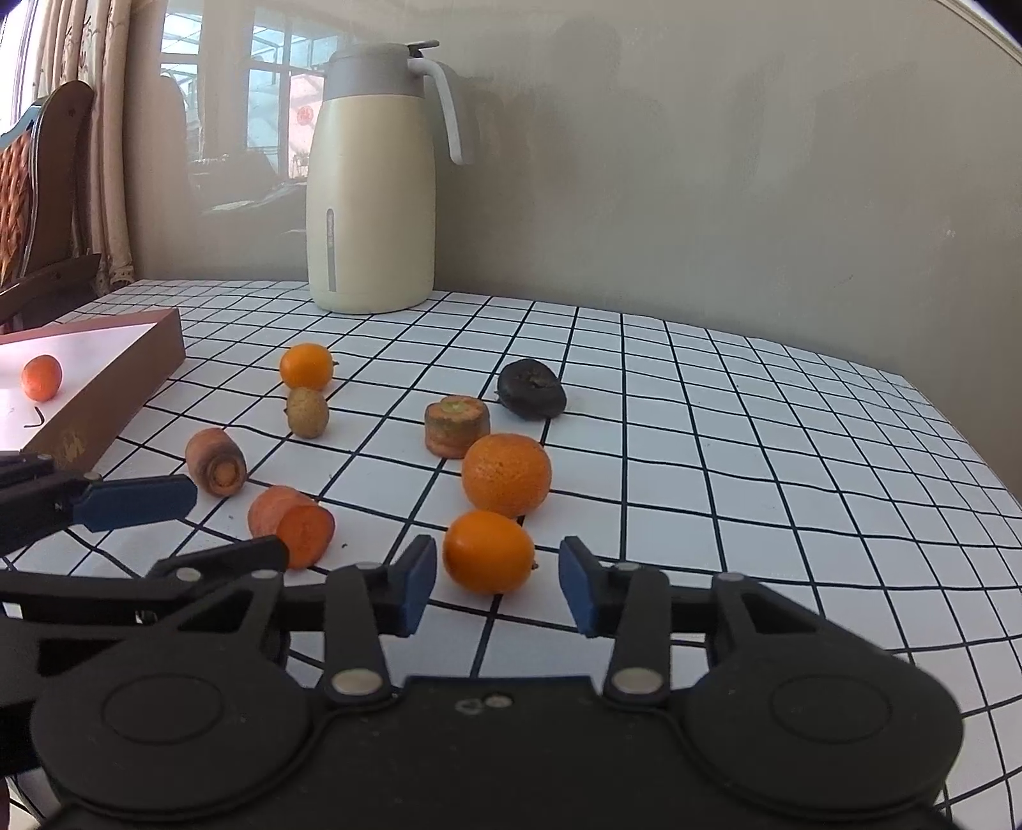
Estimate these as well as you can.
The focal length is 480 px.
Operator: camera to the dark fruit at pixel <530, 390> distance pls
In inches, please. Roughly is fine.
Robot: Roughly 11 inches.
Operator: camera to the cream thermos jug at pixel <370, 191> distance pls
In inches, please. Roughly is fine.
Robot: Roughly 15 inches.
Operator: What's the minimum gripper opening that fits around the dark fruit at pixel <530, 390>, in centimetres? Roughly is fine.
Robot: Roughly 4 centimetres.
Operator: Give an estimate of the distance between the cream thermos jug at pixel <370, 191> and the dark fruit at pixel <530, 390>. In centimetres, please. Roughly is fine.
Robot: Roughly 26 centimetres.
